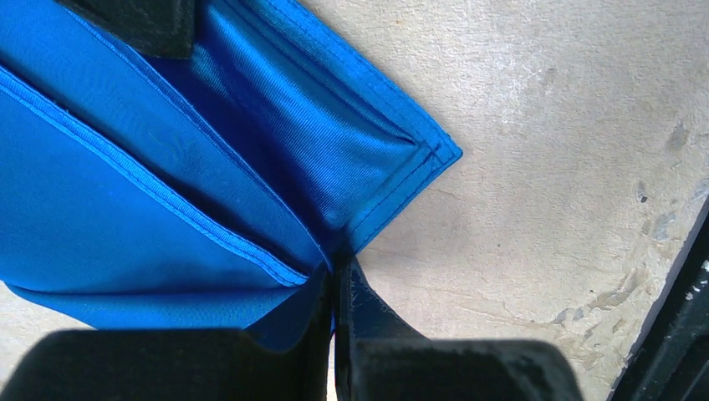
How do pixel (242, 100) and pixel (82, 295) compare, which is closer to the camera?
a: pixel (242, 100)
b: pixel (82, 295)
a

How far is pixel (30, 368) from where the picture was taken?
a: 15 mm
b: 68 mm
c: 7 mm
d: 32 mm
d

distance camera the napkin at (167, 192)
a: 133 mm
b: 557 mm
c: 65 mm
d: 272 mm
a

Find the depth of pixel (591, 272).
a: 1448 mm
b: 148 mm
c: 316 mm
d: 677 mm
b

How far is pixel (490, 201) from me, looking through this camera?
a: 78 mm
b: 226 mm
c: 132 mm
c

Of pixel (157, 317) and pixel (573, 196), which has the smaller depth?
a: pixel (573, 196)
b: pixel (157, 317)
a

